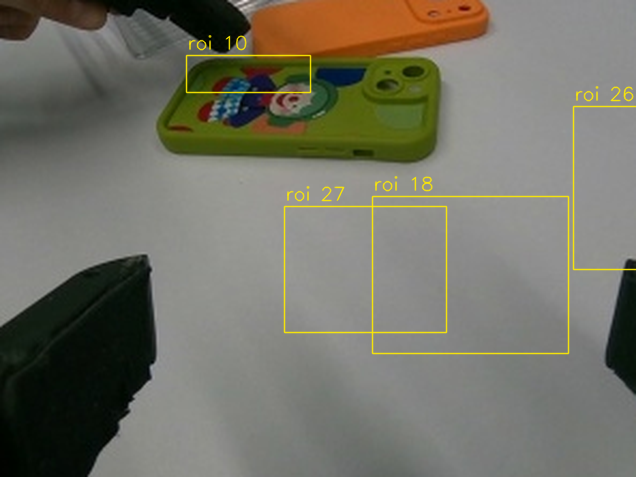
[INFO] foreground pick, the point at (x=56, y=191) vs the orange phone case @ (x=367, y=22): The point at (x=56, y=191).
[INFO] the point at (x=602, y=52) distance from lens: 10.4 inches.
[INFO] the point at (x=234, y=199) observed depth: 9.3 inches.
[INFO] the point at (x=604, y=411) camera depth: 5.8 inches.
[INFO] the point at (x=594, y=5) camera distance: 11.7 inches.
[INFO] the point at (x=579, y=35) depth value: 11.0 inches.
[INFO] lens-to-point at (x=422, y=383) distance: 6.5 inches.
